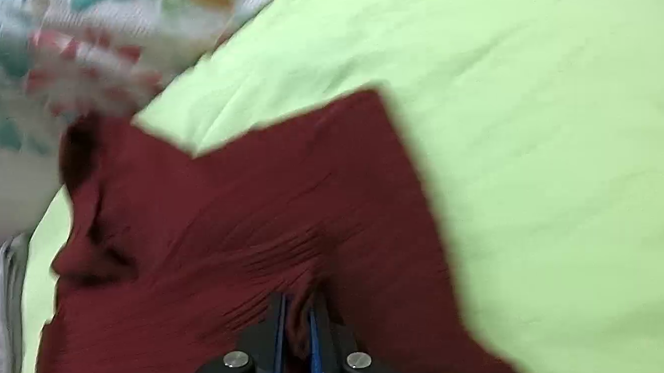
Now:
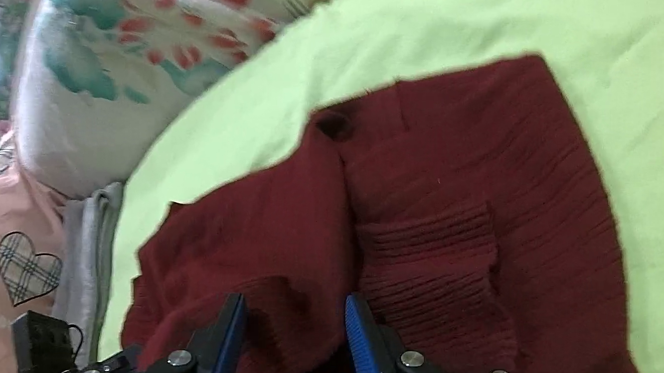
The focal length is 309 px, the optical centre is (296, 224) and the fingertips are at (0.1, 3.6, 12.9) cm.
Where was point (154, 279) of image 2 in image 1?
[68, 322]
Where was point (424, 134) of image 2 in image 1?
[268, 169]
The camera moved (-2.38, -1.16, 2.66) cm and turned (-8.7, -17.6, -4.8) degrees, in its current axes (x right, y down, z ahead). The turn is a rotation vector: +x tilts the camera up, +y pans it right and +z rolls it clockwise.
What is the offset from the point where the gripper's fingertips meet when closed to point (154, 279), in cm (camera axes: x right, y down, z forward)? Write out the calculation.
Same point in image 1: (68, 322)
Lens distortion: too large to triangulate
Depth ≈ 26.6 cm
Right of the camera ≈ -13.3 cm
Down from the camera ≈ 5.2 cm
Offset = (right, down, depth) - fingertips = (-13.3, 5.2, 26.6) - (0.1, 3.6, 12.9) = (-13.4, 1.6, 13.7) cm
Between the fingers? no
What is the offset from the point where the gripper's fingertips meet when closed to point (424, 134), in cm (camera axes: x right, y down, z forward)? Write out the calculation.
Same point in image 1: (268, 169)
Lens distortion: too large to triangulate
Depth ≈ 15.0 cm
Right of the camera ≈ 6.8 cm
Down from the camera ≈ -4.8 cm
Offset = (right, down, depth) - fingertips = (6.8, -4.8, 15.0) - (0.1, 3.6, 12.9) = (6.7, -8.4, 2.1) cm
Between the fingers? no
